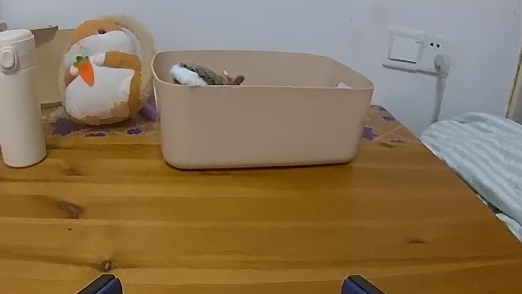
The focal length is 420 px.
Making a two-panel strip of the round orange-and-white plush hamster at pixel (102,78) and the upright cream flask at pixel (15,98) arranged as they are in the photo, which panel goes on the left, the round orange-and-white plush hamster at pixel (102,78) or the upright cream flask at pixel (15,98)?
the upright cream flask

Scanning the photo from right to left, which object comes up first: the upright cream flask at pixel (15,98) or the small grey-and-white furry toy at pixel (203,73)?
the small grey-and-white furry toy

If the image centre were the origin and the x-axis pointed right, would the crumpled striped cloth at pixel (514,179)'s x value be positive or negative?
positive

